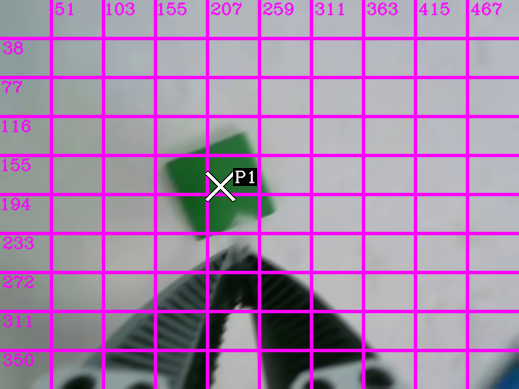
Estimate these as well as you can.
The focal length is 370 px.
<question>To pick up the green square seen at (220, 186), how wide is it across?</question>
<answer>3.8cm</answer>
